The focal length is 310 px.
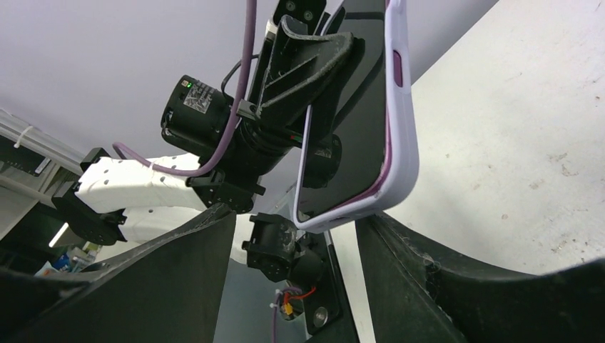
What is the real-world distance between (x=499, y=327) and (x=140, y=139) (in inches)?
29.59

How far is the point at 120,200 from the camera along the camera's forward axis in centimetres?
39.9

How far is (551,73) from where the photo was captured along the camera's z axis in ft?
1.33

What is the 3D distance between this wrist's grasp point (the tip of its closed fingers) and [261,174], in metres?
0.18

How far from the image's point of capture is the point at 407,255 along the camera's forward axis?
0.08 metres

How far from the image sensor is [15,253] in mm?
2642

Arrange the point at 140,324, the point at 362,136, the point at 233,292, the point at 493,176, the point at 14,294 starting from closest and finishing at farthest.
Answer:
the point at 14,294
the point at 140,324
the point at 362,136
the point at 493,176
the point at 233,292

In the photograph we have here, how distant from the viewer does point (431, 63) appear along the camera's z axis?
662 millimetres

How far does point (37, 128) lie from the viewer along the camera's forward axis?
65.1 centimetres

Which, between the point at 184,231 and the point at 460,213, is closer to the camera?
the point at 184,231

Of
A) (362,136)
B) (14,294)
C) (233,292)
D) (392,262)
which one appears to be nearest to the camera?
(14,294)

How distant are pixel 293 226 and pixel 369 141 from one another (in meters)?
0.40

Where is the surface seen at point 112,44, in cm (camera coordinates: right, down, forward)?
(-35.5, -23.8, 57.8)

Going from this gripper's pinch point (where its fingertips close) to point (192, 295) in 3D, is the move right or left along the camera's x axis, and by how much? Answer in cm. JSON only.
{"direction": "left", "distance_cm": 2.9}

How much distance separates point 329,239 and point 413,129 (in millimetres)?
488

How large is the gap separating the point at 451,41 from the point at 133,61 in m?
0.65

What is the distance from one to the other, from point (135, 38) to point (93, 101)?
167 millimetres

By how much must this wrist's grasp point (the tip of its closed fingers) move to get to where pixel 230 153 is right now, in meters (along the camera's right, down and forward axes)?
(-0.065, -0.035, 0.156)

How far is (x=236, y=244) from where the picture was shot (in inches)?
17.84

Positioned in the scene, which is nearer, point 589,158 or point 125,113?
point 589,158

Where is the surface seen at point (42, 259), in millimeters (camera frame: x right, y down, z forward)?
(-2298, 789, 2724)

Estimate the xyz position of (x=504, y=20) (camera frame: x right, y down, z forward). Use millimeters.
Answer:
(356, -262, 532)

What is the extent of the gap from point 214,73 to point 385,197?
1.954ft

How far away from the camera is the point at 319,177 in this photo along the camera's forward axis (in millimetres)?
145

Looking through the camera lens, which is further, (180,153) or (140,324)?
(180,153)

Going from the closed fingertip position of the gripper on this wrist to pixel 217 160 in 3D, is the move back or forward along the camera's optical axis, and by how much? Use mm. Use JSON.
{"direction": "forward", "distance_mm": 153}

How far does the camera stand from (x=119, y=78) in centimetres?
61.2
